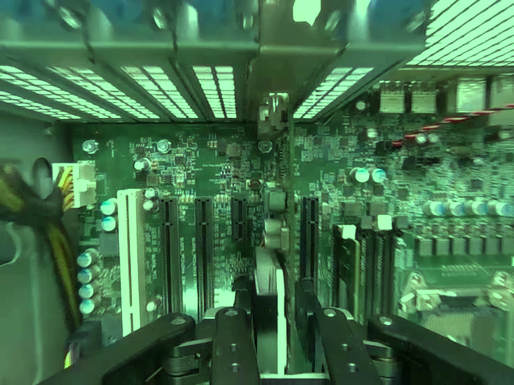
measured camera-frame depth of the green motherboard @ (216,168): 18.5 cm
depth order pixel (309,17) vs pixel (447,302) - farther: Pixel (447,302)
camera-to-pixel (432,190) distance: 19.1 cm
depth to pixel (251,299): 12.4 cm
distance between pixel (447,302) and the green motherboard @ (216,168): 16.4 cm
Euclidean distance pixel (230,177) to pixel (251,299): 8.1 cm
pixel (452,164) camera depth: 19.1 cm
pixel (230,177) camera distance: 18.5 cm
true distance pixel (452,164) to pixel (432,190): 2.0 cm
